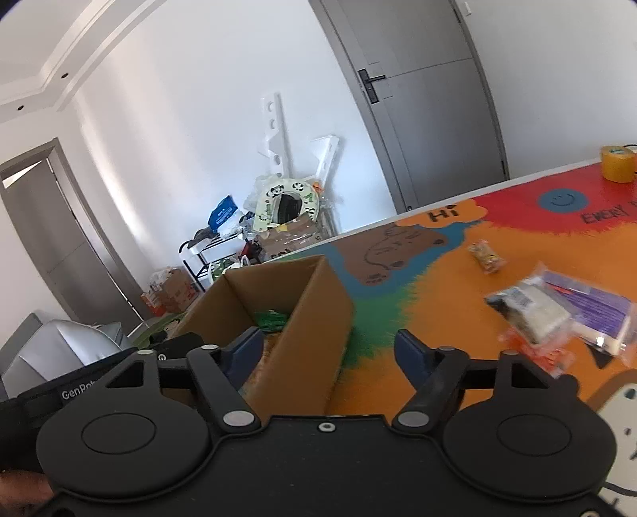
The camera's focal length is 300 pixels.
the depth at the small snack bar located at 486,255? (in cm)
approximately 32.6 cm

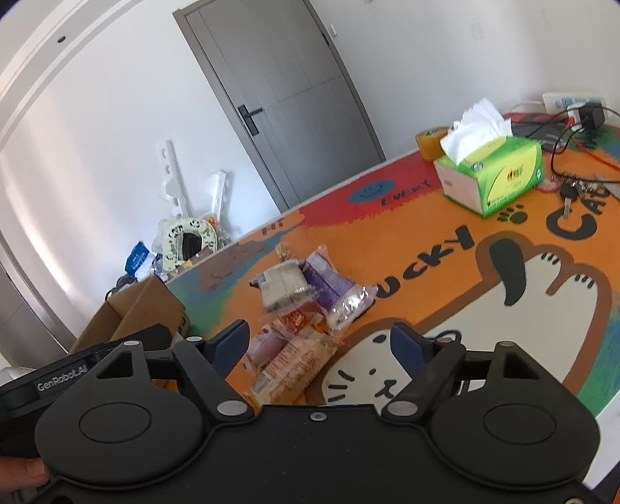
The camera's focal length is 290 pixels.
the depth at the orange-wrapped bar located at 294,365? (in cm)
approximately 22.8 cm

